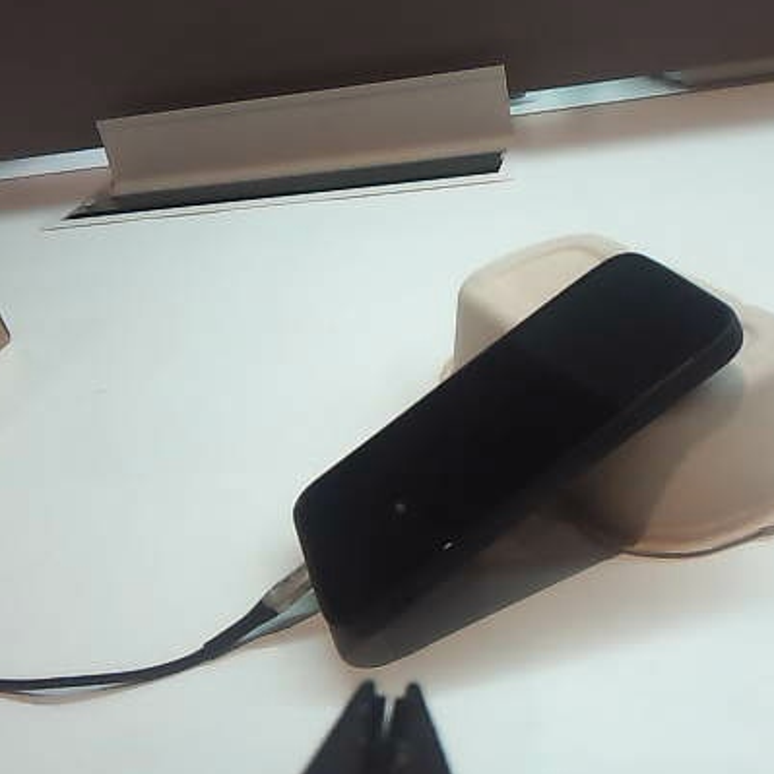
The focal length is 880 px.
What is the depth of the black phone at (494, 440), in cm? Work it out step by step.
Physical size ≈ 16.2 cm
Edges: (313, 581), (695, 286)
Size in pixels = sqrt((695 - 313)^2 + (581 - 286)^2) = 483 px
Depth = focal length * physical size / size in pixels = 880 * 16.2 / 483 = 29.5 cm
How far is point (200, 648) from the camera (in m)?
0.30
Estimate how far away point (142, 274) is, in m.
0.61
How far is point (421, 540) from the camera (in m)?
0.28
